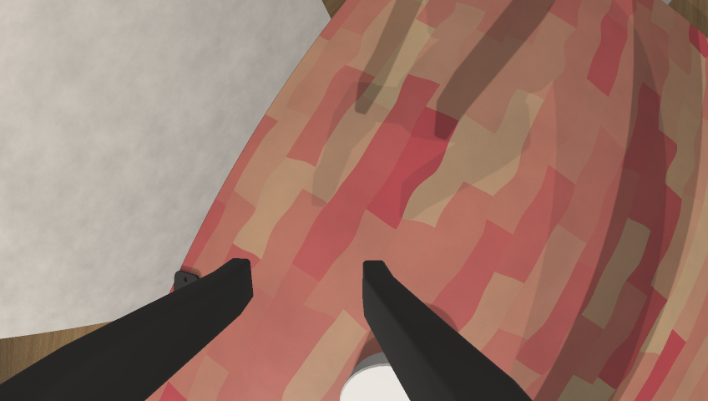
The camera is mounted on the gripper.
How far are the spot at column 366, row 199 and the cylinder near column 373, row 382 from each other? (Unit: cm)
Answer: 11.7 centimetres.
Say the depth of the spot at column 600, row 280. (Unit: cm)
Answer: 17.3 centimetres.
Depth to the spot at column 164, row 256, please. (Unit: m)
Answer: 0.644 metres.
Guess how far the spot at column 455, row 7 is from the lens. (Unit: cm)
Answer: 21.8 centimetres.
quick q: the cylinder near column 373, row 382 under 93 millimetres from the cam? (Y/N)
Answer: N.
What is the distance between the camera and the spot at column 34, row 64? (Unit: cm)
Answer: 22.8 centimetres.
